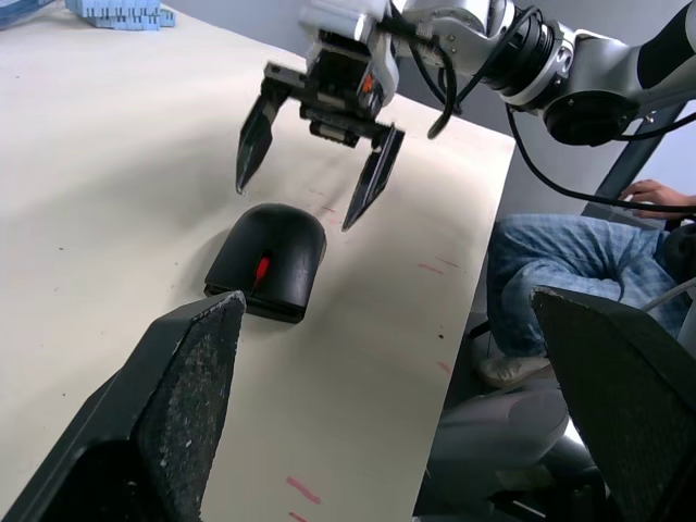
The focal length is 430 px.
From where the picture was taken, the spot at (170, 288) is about 24.6 cm away.
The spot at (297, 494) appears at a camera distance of 16.9 cm.
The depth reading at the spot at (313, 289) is 27.7 cm.
